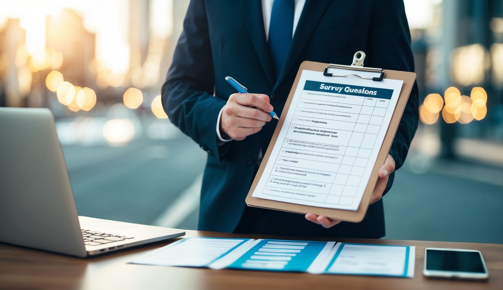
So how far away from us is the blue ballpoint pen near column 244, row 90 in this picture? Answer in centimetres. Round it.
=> Looks like 146 cm.
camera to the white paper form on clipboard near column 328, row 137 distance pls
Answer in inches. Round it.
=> The depth is 55 in.
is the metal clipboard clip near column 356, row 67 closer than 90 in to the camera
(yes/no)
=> Yes
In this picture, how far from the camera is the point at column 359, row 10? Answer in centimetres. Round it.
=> About 161 cm from the camera.
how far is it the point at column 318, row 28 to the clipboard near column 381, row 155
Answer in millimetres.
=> The distance is about 384 mm.
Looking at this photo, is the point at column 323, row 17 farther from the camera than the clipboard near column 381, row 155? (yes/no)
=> Yes
